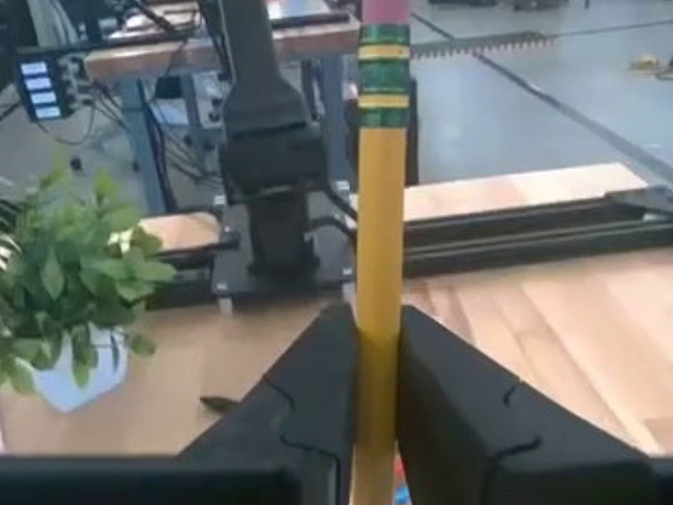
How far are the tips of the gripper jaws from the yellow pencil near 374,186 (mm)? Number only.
29
